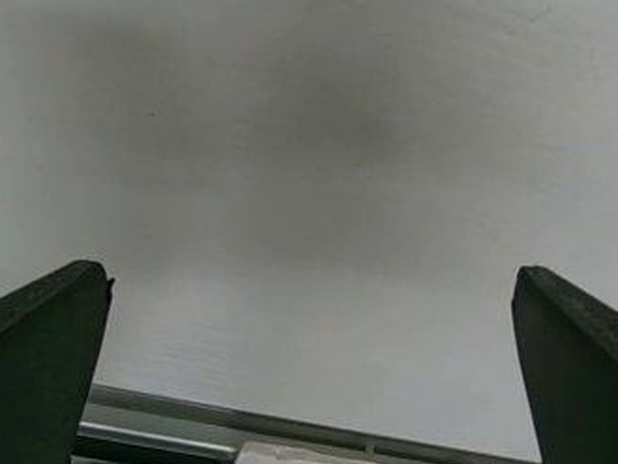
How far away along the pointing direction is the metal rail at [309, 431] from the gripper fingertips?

3.8 centimeters

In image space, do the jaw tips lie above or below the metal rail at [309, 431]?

above

